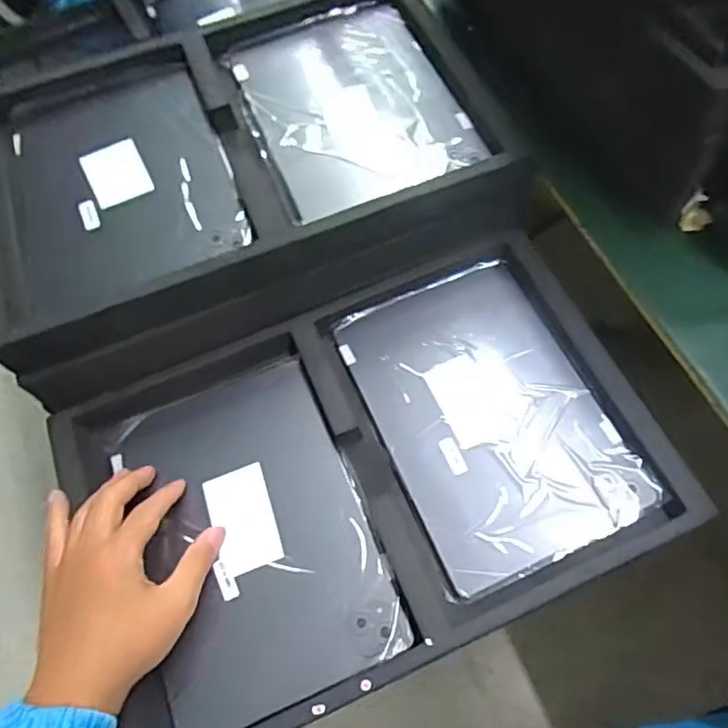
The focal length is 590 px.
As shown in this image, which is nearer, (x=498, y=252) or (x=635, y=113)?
(x=635, y=113)

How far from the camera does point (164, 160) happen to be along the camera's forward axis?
1.863 ft

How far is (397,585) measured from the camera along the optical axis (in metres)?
0.40

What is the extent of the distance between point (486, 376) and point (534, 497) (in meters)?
0.11

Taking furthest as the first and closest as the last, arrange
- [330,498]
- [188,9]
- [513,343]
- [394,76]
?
1. [188,9]
2. [394,76]
3. [513,343]
4. [330,498]

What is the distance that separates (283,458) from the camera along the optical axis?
47.5 cm

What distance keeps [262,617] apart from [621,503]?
275 millimetres

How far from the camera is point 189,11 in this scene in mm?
884

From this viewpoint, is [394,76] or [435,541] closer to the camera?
[435,541]

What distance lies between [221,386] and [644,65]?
1.296 ft

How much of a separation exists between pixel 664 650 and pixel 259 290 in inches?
34.07

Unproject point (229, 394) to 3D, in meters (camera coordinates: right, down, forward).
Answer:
(-0.108, 0.028, 0.503)

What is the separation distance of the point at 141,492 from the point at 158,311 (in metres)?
0.14

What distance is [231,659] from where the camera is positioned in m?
0.40

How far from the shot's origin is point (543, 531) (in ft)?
1.34

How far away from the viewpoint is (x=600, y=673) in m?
0.91

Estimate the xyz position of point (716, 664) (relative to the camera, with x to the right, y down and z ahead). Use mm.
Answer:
(554, 473, 813)

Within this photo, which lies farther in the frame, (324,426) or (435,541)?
(324,426)

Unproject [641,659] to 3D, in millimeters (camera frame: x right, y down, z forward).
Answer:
(464, 496, 882)

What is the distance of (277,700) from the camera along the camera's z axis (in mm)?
386

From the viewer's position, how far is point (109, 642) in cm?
37.7

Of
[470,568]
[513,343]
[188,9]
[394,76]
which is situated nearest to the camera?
[470,568]

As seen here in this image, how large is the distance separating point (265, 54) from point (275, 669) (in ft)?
1.83
